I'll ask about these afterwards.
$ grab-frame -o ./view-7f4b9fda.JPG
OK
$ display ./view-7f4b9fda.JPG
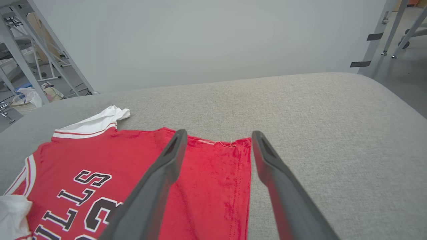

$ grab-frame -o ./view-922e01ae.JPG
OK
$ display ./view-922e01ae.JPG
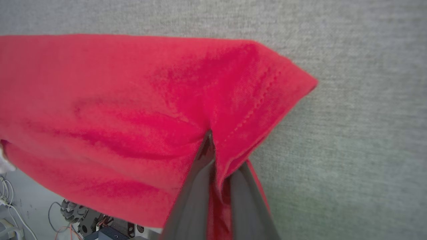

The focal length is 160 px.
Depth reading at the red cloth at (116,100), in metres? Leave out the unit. 0.105
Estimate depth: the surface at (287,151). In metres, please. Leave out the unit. 0.085
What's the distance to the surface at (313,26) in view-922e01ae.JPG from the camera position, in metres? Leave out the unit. 0.069
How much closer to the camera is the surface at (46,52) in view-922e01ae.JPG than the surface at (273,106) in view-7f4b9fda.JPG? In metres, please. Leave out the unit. 0.207
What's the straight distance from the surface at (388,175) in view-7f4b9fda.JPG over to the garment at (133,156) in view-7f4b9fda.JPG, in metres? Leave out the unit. 0.368
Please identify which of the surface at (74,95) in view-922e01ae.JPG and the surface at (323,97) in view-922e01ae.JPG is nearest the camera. surface at (323,97) in view-922e01ae.JPG
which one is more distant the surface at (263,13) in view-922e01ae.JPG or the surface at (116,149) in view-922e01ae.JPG surface at (116,149) in view-922e01ae.JPG
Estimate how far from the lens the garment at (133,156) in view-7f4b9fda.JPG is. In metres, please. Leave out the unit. 0.276
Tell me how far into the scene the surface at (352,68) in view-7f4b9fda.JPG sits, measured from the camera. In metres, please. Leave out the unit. 0.588
